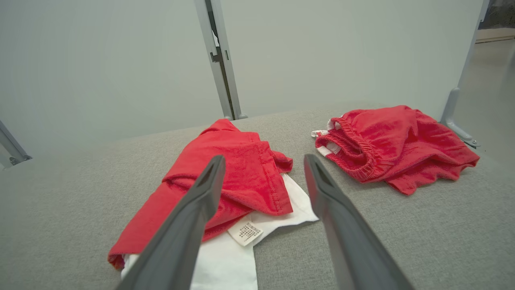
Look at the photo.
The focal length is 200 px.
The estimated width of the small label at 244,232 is 2.5 centimetres.
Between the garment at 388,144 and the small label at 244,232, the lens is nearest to the small label.
